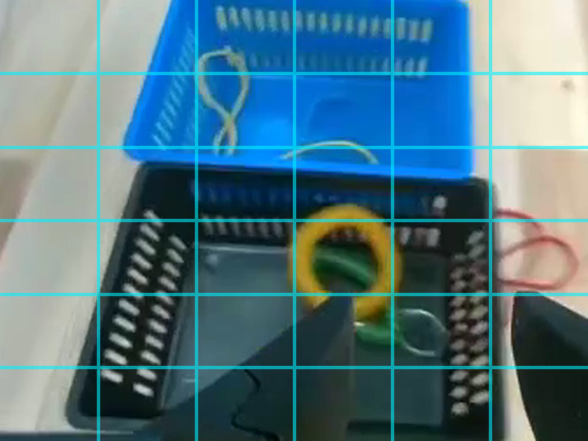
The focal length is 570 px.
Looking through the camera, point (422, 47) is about 12.3 in away.
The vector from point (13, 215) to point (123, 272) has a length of 4.4 in.
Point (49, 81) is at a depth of 14.3 in.
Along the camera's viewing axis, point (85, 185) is 12.8 in out.
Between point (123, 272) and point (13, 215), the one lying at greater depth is point (13, 215).
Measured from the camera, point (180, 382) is 10.4 in away.
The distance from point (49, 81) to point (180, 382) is 8.1 in.
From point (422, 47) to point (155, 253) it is 7.1 in.
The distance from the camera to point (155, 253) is 10.3 in.
